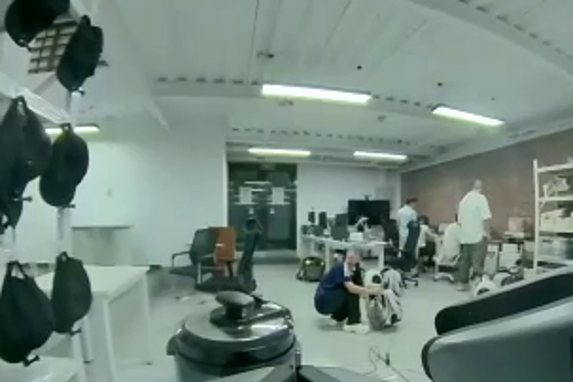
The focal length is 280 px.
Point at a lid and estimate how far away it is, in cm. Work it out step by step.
Pixel: (250, 328)
Opposite edges: (180, 328), (292, 328)
Size in pixels = 292 - 180 = 112 px
Physical size ≈ 22.2 cm
Depth = focal length · physical size / size in pixels = 280 · 22.2 / 112 = 55.5 cm
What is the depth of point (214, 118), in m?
4.387
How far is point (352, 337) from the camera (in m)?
2.605
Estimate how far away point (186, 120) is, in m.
4.303
